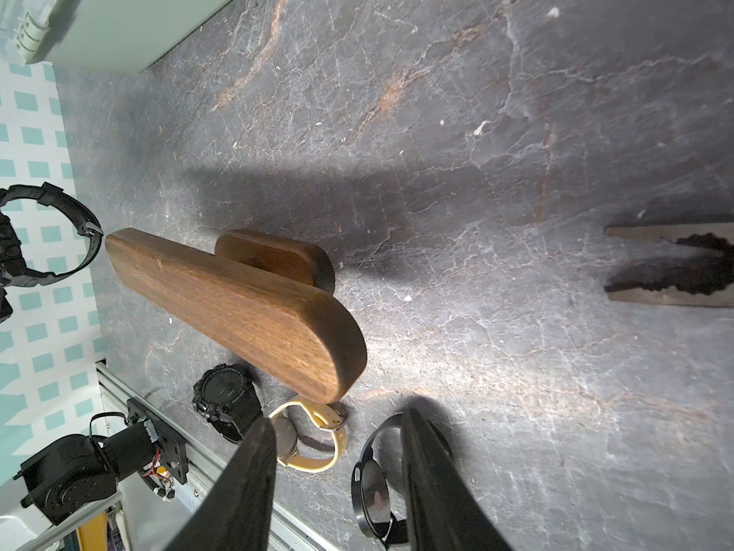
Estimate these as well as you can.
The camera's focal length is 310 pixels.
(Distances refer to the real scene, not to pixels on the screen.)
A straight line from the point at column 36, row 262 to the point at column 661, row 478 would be 89.9 cm long.
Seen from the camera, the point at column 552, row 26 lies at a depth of 14.0 cm.
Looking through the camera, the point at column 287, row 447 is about 26.7 cm away.
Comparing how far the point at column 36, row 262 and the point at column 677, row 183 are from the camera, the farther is the point at column 36, row 262.
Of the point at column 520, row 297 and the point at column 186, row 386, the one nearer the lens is the point at column 520, row 297.
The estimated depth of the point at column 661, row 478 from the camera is 15.1 cm.
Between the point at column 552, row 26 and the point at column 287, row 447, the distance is 31.0 cm.
